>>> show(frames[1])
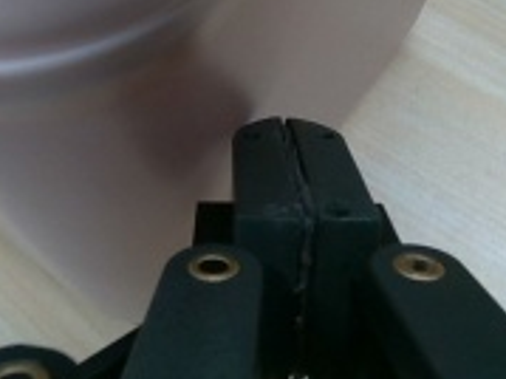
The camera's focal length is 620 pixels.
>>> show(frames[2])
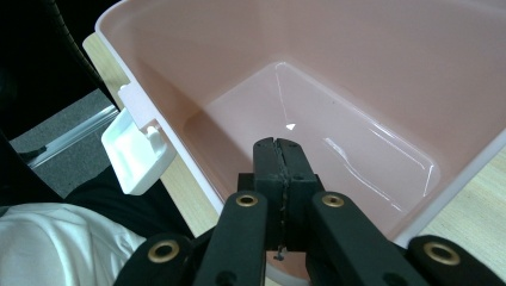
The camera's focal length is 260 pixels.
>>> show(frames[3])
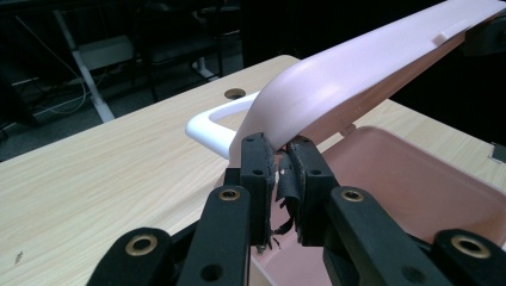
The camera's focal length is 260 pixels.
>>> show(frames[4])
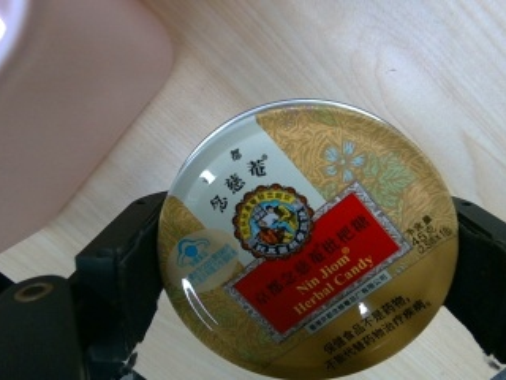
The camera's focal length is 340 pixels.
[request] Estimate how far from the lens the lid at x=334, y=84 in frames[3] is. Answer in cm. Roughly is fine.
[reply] approximately 9 cm
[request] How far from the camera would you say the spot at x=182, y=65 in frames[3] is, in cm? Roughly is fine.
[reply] approximately 207 cm
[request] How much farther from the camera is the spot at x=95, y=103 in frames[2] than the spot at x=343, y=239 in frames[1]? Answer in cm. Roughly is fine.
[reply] 119 cm
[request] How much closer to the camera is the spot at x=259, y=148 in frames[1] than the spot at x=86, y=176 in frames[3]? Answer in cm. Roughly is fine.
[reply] 32 cm
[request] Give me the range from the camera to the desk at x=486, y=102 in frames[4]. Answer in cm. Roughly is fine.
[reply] approximately 19 cm
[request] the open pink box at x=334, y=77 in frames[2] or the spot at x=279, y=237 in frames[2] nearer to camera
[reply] the spot at x=279, y=237 in frames[2]
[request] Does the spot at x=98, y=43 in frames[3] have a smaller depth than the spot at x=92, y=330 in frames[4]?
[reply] no
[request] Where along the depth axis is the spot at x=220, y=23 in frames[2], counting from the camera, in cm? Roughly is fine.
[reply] approximately 23 cm
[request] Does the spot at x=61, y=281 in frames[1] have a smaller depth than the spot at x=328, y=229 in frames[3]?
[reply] no
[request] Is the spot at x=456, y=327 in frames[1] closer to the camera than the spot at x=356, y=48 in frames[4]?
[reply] yes
